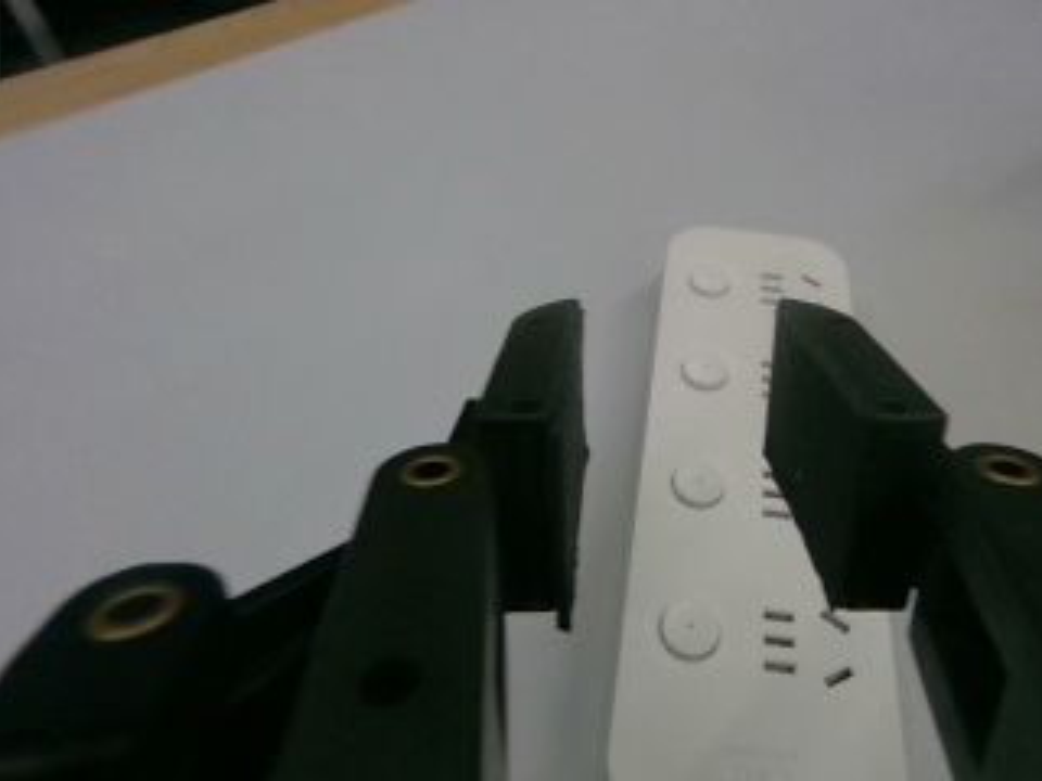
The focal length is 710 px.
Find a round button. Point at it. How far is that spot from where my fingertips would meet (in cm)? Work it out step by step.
Where the fingertips would meet: pixel (691, 403), depth ≈ 11.2 cm
Round button: pixel (691, 626), depth ≈ 17.6 cm
Forward = object depth - fingertip depth = 17.6 - 11.2 = 6.4 cm
Right of the fingertips ≈ 0.6 cm
Down from the fingertips ≈ 5.7 cm
Total distance = sqrt(forward^2 + right^2 + down^2) = sqrt(6.4^2 + 0.6^2 + 5.7^2) = 8.6 cm
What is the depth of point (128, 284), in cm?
28.8
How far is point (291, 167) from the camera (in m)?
0.342
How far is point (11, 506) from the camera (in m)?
0.224
